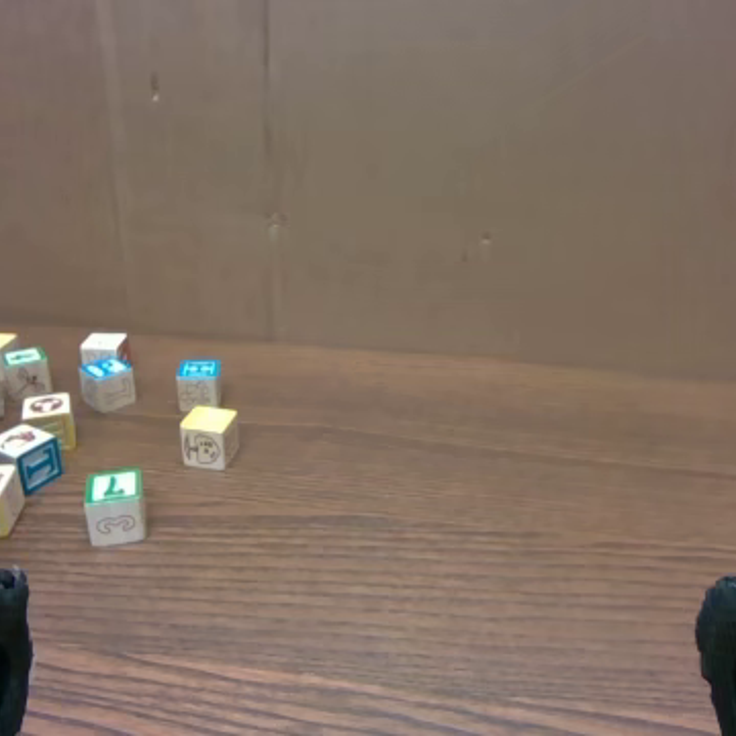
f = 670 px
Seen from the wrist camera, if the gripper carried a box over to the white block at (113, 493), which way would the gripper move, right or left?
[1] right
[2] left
2
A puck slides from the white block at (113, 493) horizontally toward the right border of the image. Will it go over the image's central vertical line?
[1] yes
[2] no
1
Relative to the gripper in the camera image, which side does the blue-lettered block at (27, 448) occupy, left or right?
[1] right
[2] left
2
